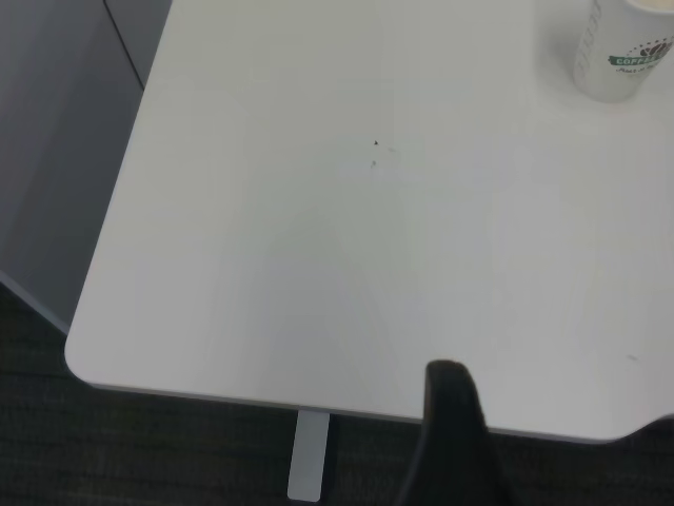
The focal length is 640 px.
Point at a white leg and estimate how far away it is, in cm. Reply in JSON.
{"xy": [305, 480], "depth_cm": 127.1}
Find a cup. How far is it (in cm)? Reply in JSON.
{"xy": [628, 36], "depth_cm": 50.8}
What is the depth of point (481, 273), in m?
0.527
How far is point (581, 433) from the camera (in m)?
0.469
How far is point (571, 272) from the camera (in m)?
0.524
